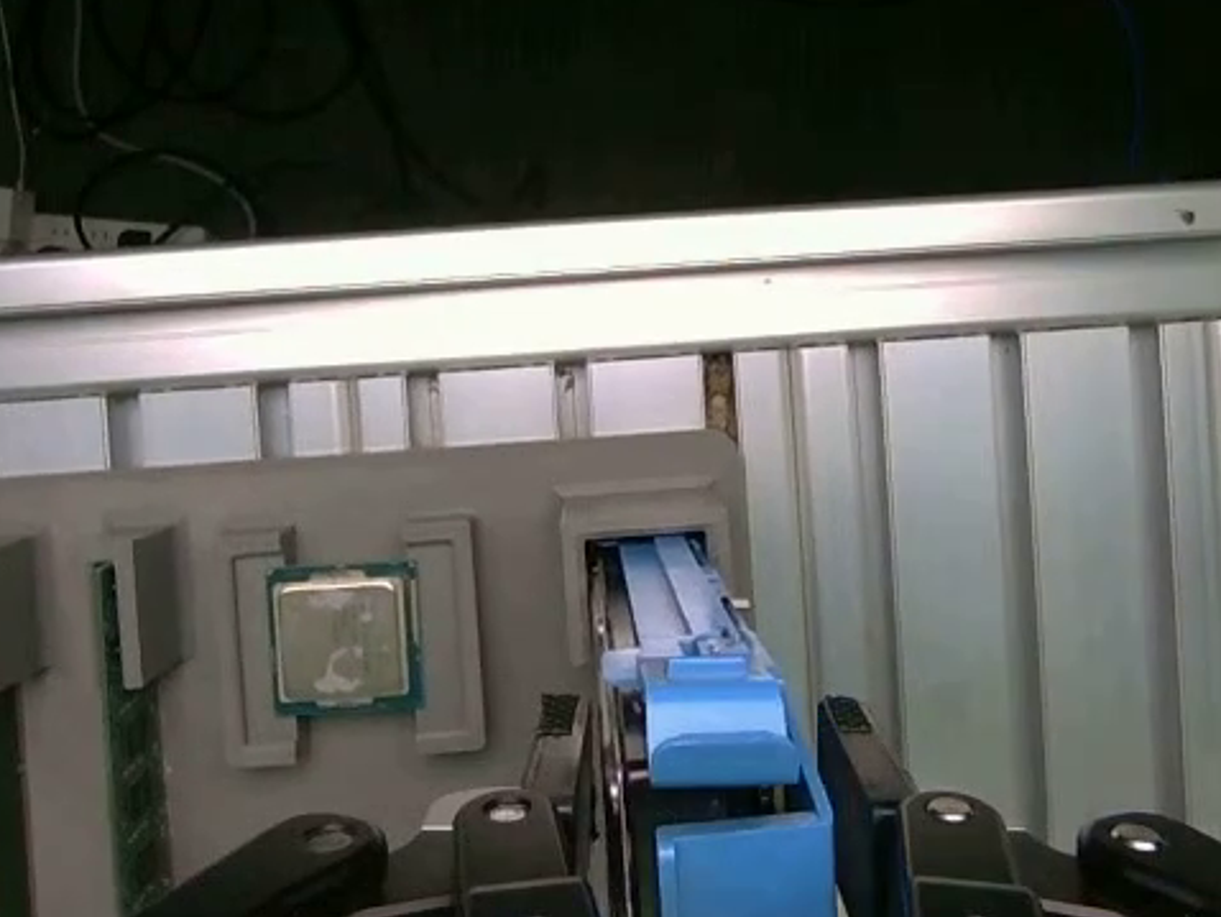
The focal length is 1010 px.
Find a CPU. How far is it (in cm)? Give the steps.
Pixel: (343, 637)
Edge pixels: (272, 644), (417, 635)
Apparent size = sqrt((417 - 272)^2 + (644 - 635)^2) = 145 px
Physical size: about 3.6 cm
Distance = focal length * physical size / apparent size = 1010 * 3.6 / 145 = 25.1 cm
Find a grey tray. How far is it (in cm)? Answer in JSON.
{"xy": [504, 491], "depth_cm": 26.4}
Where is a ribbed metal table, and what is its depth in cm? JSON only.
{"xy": [1114, 491], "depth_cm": 28.0}
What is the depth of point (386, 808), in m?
0.26
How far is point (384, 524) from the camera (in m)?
0.26
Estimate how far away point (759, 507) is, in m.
0.28
